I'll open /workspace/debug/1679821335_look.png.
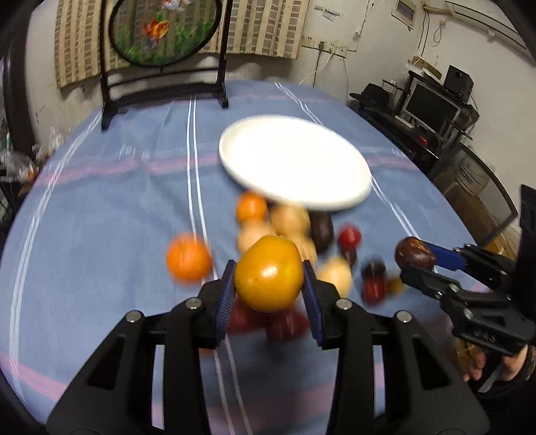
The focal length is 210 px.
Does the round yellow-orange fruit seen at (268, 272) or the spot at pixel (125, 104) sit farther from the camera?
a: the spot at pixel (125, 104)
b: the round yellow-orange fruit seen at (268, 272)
a
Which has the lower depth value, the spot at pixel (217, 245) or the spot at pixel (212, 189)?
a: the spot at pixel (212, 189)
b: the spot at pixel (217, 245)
b
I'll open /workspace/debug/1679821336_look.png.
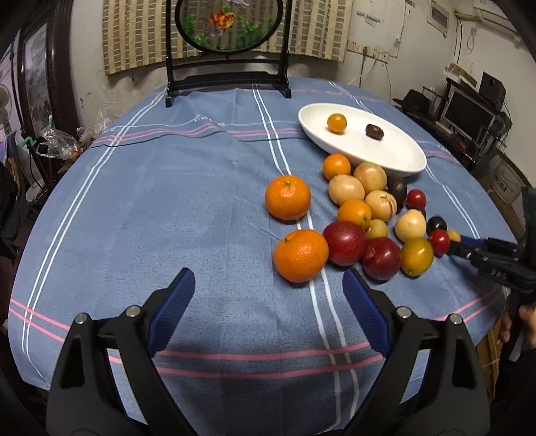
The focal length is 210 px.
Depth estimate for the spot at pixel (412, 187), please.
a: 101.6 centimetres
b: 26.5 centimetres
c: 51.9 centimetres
b
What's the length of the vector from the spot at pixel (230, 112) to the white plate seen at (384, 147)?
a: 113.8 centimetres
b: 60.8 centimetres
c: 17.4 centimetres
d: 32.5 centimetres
d
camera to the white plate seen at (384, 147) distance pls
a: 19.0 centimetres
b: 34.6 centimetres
b
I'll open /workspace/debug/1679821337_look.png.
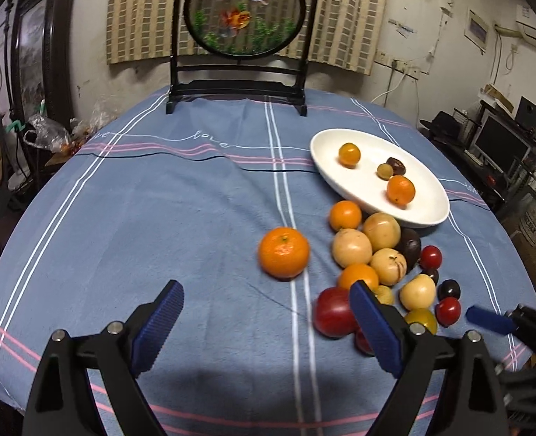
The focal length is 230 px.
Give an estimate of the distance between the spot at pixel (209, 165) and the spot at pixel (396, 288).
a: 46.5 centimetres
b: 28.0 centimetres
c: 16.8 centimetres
b
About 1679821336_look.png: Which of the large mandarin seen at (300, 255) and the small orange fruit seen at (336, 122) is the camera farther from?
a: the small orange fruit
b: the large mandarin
a
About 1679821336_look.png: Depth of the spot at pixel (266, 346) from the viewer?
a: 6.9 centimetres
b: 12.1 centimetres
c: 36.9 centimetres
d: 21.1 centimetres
b
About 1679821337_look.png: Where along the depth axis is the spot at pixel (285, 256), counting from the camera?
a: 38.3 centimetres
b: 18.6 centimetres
b
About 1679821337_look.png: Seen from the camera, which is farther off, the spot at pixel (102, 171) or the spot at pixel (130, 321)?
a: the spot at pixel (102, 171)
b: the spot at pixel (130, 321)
a
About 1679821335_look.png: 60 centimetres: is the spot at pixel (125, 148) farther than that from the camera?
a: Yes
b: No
b
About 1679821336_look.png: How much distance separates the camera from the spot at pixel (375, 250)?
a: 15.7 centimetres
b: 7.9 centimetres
a
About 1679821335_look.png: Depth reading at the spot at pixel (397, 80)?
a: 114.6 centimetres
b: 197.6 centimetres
a
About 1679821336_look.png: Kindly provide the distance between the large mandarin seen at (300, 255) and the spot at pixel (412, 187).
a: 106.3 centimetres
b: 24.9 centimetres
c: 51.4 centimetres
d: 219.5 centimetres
b
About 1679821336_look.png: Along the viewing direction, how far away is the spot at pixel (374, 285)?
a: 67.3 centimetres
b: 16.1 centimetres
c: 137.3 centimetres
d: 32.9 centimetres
b
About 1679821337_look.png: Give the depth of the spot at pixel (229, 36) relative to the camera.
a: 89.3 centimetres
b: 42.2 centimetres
b
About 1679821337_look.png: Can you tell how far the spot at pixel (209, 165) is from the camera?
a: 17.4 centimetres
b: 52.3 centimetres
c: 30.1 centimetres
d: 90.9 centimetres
c
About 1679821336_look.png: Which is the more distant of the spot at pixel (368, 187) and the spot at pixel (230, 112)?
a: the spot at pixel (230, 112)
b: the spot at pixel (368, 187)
a
